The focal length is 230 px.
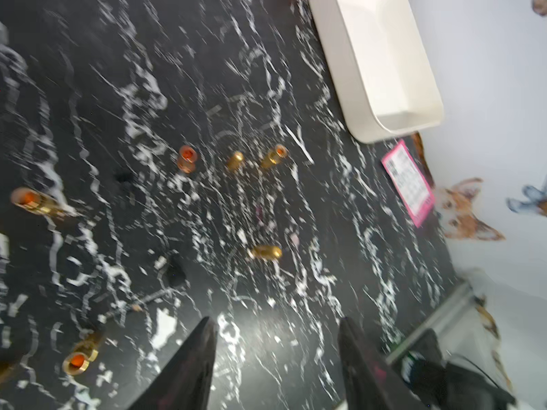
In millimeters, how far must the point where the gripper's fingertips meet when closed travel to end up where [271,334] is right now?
281

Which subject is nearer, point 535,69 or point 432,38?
point 535,69

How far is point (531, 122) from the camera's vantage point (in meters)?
0.43

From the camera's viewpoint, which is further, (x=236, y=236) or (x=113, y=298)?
(x=236, y=236)

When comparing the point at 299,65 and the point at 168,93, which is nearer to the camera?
the point at 168,93

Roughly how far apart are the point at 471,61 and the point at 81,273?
771 mm

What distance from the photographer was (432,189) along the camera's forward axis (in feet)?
2.01

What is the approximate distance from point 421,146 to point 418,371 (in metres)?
0.49

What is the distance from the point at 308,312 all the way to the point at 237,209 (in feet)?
0.64

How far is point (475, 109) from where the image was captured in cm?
49.3

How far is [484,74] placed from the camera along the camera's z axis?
46.6 centimetres

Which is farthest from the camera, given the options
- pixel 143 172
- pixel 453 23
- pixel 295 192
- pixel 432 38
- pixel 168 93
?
pixel 432 38

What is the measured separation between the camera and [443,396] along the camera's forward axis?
0.35m

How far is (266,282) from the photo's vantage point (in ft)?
1.16

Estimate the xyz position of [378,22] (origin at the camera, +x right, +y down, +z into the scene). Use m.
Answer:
(0.274, -0.445, 0.579)

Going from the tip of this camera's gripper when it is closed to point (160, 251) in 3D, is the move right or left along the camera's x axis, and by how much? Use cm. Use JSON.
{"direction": "left", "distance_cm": 14.7}

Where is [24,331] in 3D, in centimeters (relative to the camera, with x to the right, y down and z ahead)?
(-24.9, 11.9, 24.0)

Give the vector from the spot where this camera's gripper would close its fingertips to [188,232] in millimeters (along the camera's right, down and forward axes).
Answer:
(-118, -14, 221)

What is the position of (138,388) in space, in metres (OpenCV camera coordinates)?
(-0.154, 0.197, 0.271)

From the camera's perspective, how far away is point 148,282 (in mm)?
289

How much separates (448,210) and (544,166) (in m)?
0.19

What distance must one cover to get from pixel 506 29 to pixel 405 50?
18.0 cm

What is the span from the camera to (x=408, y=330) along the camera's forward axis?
0.47 meters

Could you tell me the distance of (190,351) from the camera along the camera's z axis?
0.240 ft

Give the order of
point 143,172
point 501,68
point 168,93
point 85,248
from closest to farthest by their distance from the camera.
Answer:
point 85,248 < point 143,172 < point 168,93 < point 501,68

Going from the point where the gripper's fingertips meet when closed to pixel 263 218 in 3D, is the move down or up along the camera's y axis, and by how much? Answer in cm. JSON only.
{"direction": "up", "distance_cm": 2.9}

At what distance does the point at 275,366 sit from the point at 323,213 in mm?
239
